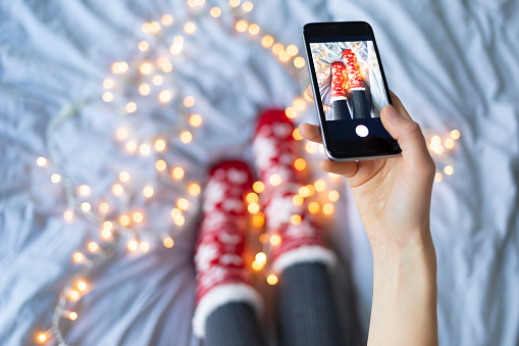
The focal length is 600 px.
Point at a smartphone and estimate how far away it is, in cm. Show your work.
Location: (349, 90)
Edge pixels: (332, 22), (364, 158)
Apparent span = √((364 - 332)² + (158 - 22)²) = 140 px
Physical span ≈ 14.5 cm
Depth = focal length · physical span / apparent span = 600 · 14.5 / 140 = 62.1 cm
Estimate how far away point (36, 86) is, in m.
0.837
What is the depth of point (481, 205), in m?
0.723
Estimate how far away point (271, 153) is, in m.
0.856
